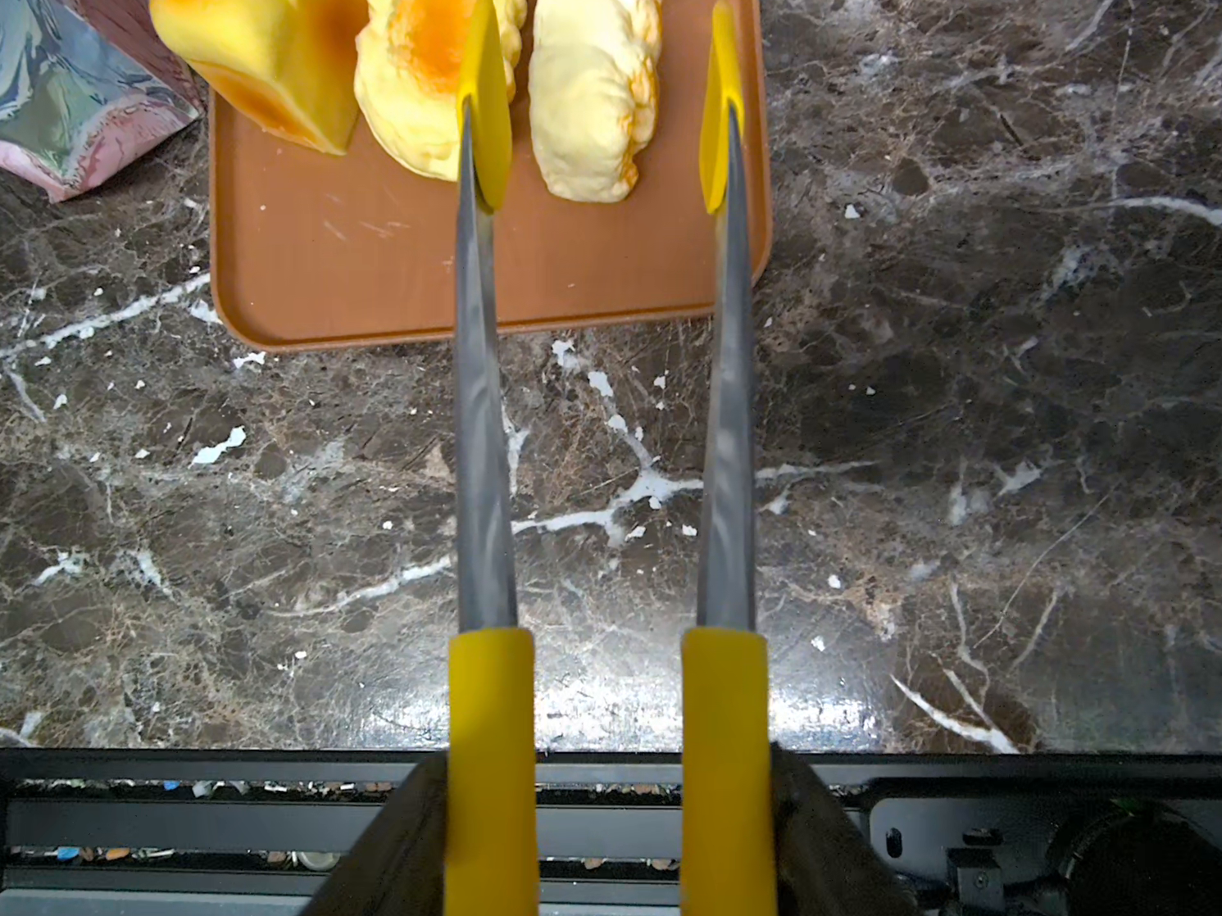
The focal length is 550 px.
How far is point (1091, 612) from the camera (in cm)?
23.6
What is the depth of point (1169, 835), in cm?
20.0
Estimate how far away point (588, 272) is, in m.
0.264
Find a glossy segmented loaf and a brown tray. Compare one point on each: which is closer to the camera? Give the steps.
Glossy segmented loaf: pixel (597, 7), depth ~ 21.0 cm
Brown tray: pixel (329, 229), depth ~ 27.6 cm
Depths: 21.0 < 27.6
Closer to the camera: glossy segmented loaf
